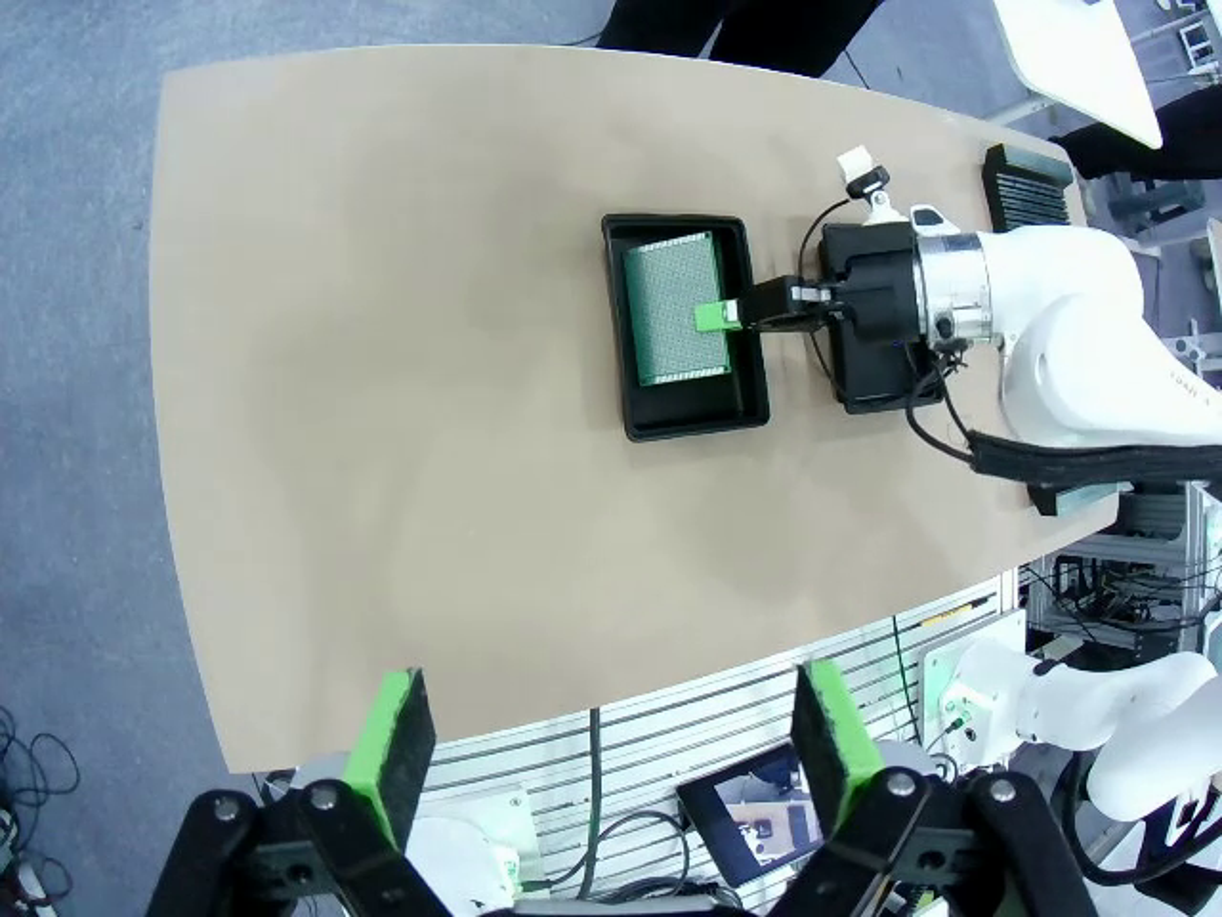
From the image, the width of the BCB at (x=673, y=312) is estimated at 6.9 cm.
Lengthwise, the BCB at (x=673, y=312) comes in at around 11.9 cm.
